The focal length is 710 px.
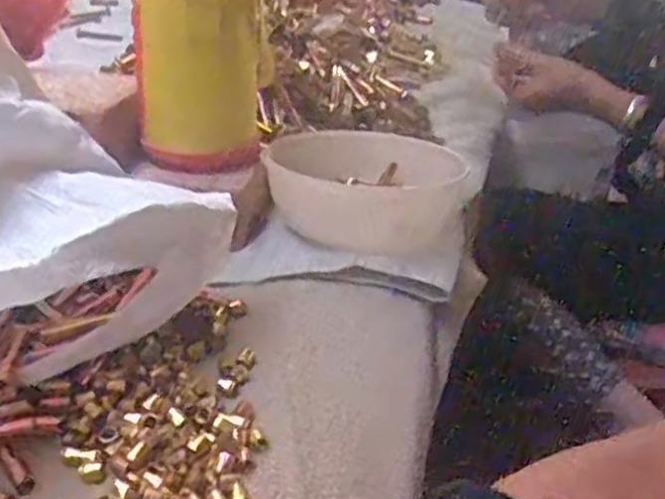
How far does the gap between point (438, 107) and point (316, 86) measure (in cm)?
20.4

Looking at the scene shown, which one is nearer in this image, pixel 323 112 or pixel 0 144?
pixel 0 144

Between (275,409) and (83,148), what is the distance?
20.5 cm

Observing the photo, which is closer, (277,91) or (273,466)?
(273,466)

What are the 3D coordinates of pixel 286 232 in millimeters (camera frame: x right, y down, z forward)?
(-34, -13, 533)

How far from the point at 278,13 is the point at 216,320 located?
13.55 inches

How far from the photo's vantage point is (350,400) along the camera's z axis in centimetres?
41.7

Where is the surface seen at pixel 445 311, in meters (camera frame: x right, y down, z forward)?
(0.078, 0.043, 0.486)

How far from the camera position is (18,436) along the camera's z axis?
369 millimetres

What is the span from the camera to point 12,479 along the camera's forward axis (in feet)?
1.165

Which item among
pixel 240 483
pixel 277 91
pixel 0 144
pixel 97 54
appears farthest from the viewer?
pixel 97 54

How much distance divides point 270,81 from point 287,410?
0.342m

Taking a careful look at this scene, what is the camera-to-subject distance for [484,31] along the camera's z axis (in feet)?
3.364

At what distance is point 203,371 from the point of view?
1.389ft

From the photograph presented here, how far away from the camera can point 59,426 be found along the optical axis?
383mm

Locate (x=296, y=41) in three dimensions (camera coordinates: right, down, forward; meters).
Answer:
(-0.035, -0.203, 0.696)

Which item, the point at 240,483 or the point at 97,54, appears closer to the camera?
the point at 240,483

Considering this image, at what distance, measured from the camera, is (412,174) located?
595 mm

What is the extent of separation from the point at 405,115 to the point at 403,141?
0.183 metres

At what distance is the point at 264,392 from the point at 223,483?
74mm

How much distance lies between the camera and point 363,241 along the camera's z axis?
50.8 cm

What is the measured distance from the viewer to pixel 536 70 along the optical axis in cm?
81.6

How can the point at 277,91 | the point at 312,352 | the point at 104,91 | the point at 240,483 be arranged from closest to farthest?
the point at 240,483 → the point at 312,352 → the point at 104,91 → the point at 277,91
